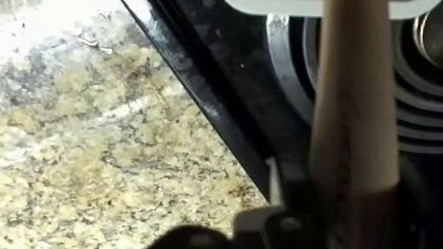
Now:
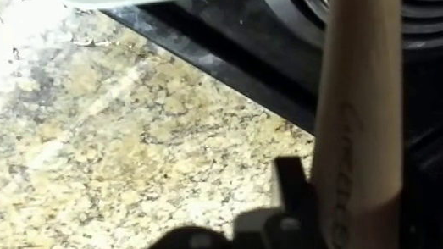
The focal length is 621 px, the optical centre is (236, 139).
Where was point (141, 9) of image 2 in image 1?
[162, 19]
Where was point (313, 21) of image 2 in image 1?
[305, 88]
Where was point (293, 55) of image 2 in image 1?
[276, 114]
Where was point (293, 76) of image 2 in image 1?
[269, 134]
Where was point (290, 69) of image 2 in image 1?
[268, 126]
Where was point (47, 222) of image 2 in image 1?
out of view
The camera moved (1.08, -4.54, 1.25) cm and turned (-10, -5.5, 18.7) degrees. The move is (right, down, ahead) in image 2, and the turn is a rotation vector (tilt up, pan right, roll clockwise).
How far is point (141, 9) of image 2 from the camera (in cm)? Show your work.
In image 1: (162, 19)
Lens distortion: small
With the camera's turn undone = (162, 19) rotated by (10, 5.5, -18.7) degrees = (165, -73)
Parallax in y = -73 - 9 = -82 px
Pixels from centre = -73 - 139 = -212 px
Depth = (focal length * move down - pixels from centre * move ahead) / parallax = (621 * (-4.54) - (-212) * 1.25) / (-82) = (-2819.34 - (-265)) / (-82) = -2554.34 / (-82) = 31.2 cm
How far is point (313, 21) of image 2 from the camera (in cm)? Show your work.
In image 1: (305, 88)
Lens distortion: small
With the camera's turn undone = (305, 88) rotated by (10, 5.5, -18.7) degrees = (329, -54)
Parallax in y = -54 - 21 = -75 px
Pixels from centre = -54 - 139 = -193 px
Depth = (focal length * move down - pixels from centre * move ahead) / parallax = (621 * (-4.54) - (-193) * 1.25) / (-75) = (-2819.34 - (-241.25)) / (-75) = -2578.09 / (-75) = 34.4 cm
